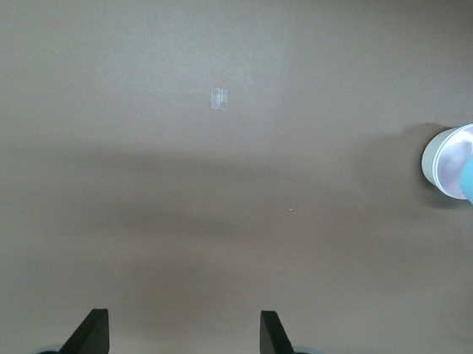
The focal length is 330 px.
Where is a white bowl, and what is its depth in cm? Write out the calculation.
Location: (449, 151)
Edge pixels: (442, 191), (451, 129)
Size in pixels = √((451 - 442)² + (191 - 129)²) = 63 px
Real size ≈ 9.8 cm
Distance = focal length · real size / size in pixels = 330 · 9.8 / 63 = 51.3 cm
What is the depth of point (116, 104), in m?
0.50
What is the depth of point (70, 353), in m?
0.12
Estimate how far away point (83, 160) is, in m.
0.52
